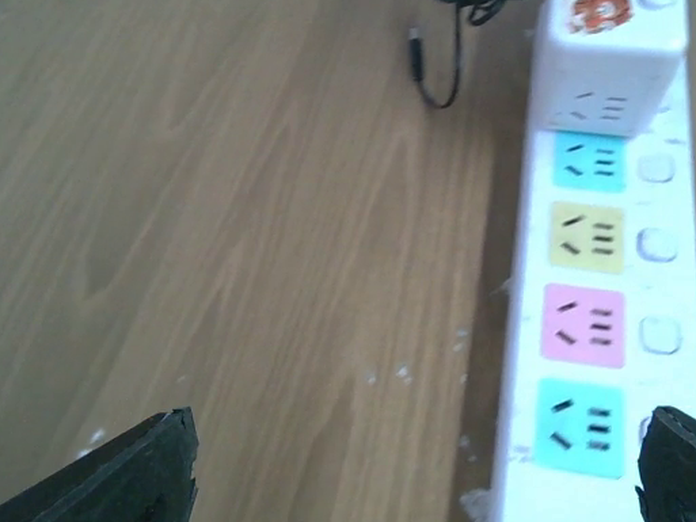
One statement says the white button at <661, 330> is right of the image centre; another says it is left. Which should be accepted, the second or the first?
the first
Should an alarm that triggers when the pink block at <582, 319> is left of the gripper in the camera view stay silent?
yes
